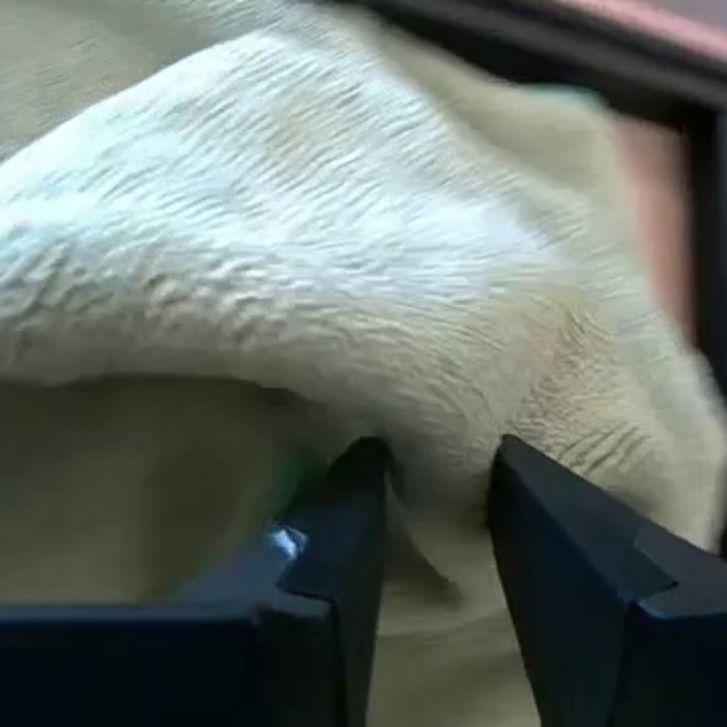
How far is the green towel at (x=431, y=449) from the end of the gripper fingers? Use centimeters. roughly 1.2 cm
